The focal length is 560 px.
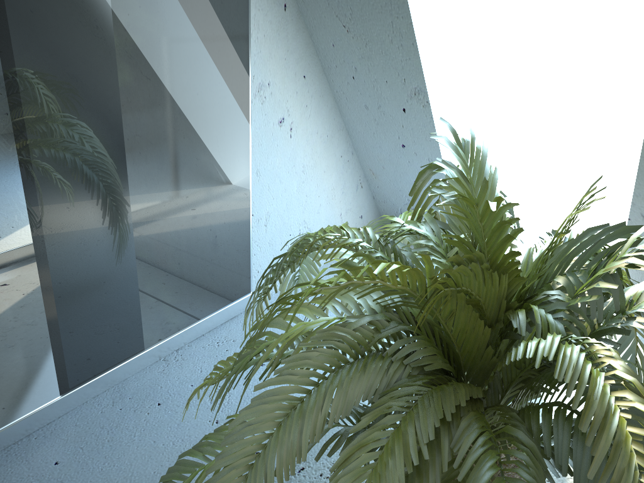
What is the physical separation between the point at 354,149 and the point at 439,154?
422 mm

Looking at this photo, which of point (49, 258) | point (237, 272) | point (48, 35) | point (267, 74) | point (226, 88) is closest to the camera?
point (48, 35)

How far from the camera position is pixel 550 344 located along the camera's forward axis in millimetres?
733

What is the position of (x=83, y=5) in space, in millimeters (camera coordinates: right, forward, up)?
(-544, 1270, 536)

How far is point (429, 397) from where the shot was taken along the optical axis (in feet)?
2.74

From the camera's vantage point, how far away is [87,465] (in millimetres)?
1375

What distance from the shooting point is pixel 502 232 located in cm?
80

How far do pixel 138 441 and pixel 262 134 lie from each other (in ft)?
3.36

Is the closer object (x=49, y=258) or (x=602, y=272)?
(x=602, y=272)

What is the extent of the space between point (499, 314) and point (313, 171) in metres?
1.39

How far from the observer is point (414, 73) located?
184 cm

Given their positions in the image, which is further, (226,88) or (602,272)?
(226,88)

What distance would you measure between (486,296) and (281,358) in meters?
0.40

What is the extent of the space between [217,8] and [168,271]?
30.9 inches

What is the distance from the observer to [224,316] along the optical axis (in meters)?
1.98

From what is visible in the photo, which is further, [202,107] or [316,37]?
[316,37]

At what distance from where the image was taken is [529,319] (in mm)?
1030

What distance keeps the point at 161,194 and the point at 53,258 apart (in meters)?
0.35

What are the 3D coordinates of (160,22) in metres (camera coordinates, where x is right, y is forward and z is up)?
(-0.42, 1.45, 0.57)

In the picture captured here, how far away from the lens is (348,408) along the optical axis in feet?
2.79

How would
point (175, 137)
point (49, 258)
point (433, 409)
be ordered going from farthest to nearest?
point (175, 137), point (49, 258), point (433, 409)

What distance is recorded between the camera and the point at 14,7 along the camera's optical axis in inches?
45.5

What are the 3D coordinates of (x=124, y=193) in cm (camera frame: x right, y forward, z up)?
(-53, 150, 13)
